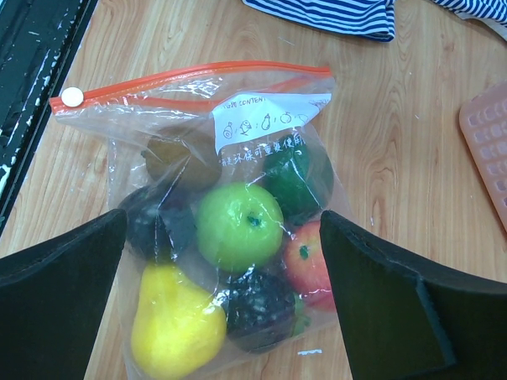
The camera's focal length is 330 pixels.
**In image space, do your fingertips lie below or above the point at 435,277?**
above

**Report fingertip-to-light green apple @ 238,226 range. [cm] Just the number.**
10.8

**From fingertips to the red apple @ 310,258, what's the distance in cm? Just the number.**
15.0

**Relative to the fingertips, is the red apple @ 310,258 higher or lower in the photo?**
lower

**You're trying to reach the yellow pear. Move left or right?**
left

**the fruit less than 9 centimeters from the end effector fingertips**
no

